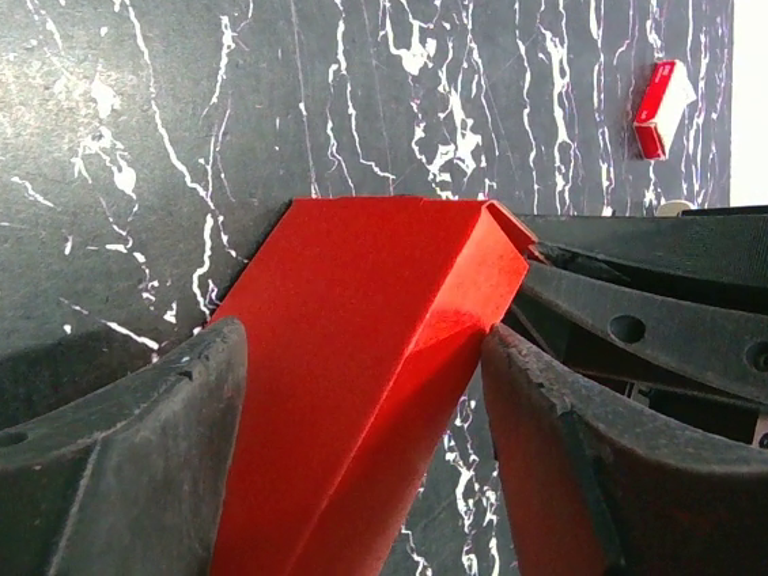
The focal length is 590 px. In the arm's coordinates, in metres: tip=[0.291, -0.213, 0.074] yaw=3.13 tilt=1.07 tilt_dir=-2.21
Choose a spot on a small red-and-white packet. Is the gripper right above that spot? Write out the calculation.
Small red-and-white packet: pixel (670, 94)
Going straight down, the gripper lands at: (360, 325)
Error right in the image ~ 0.370 m
Error up in the image ~ 0.113 m
Image right, in the arm's axes = (cos(yaw), sin(yaw)) = (cos(3.13), sin(3.13)) = (-1.000, 0.012)
Image up, in the arm's axes = (-sin(yaw), cos(yaw)) = (-0.012, -1.000)
Move = error right * image right + error up * image up = 0.370 * (-1.000, 0.012) + 0.113 * (-0.012, -1.000) = (-0.371, -0.109) m
New position = tip + move = (0.291, -0.213) + (-0.371, -0.109) = (-0.080, -0.322) m
Distance to move = sqrt((-0.371)**2 + (-0.109)**2) = 0.387 m
Lined up (within 0.02 m)? 0.387 >= 0.02, so no
